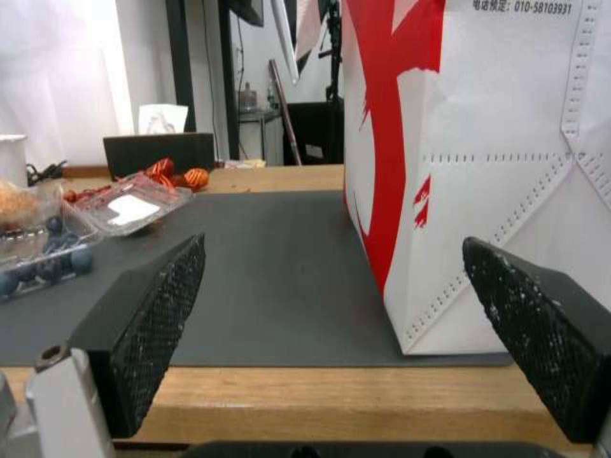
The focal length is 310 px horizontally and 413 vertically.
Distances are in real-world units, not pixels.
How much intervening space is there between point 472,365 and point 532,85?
0.125m

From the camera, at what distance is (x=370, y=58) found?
0.746 feet

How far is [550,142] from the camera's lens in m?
0.165

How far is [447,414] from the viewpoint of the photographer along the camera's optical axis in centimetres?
16.7

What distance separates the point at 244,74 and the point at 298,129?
1.867 ft

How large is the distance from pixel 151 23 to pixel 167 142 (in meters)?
0.366

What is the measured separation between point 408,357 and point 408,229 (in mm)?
65

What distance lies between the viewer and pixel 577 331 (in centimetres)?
7.3

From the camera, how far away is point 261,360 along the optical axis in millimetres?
205

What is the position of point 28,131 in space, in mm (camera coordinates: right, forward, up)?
(-747, 821, 196)

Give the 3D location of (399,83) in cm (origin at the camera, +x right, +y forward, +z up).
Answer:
(5.6, 18.3, 6.5)

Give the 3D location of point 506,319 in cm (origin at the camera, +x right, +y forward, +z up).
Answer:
(6.4, 9.8, -2.2)

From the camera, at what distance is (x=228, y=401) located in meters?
0.178

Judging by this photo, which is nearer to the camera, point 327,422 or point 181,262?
point 181,262

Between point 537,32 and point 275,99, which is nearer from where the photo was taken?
point 537,32

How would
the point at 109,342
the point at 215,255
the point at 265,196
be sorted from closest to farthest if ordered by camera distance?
the point at 109,342
the point at 215,255
the point at 265,196

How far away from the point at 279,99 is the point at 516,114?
250.9 cm

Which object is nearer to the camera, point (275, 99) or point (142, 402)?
point (142, 402)

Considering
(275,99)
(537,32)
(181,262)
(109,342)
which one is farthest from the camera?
(275,99)

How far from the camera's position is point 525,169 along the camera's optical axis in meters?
0.168

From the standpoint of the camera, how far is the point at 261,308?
0.258 meters

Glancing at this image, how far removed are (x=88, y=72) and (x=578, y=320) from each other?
0.934 m

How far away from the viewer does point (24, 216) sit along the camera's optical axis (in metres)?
0.424
